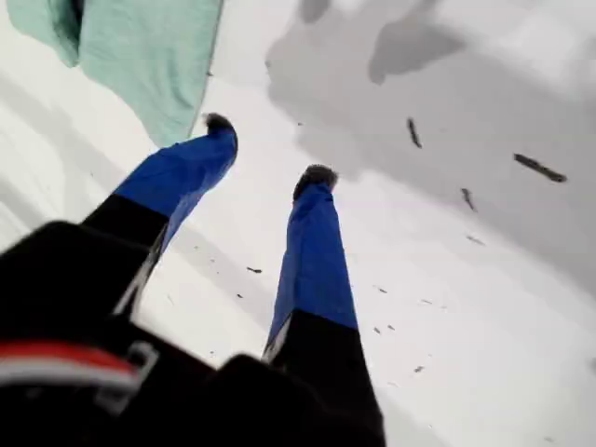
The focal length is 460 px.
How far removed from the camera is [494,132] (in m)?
0.17
